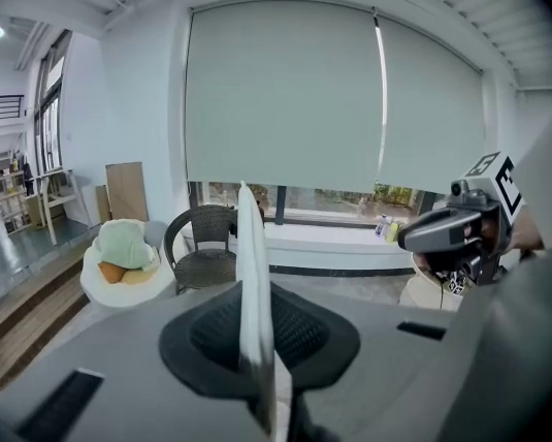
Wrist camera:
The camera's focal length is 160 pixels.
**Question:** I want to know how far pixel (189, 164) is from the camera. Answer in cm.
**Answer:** 89.0 cm

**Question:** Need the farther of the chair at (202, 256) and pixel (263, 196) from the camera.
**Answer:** pixel (263, 196)

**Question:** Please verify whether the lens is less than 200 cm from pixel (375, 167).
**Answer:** yes

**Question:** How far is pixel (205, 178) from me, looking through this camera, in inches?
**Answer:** 35.8 in

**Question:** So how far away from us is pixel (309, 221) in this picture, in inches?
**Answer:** 41.1 in

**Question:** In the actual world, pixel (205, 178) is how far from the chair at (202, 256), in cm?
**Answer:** 51.6 cm

